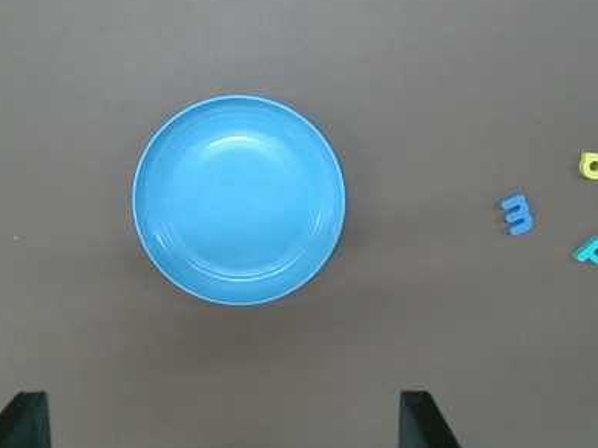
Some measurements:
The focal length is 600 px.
Input: The point at (181, 85): less than 20 centimetres from camera? Answer yes or no.
Output: No
Input: is the blue plate seen at (239, 198) closer than 25 centimetres to the camera
Answer yes or no.
Output: No
Input: Along the viewing direction, how far away is the point at (520, 184)?
Output: 58.9 centimetres
Input: Guess how far the point at (351, 249) is from the lens.
Output: 59.1 centimetres
Input: If I'm looking through this camera, how far away is the point at (499, 0)?
Output: 55.4 centimetres
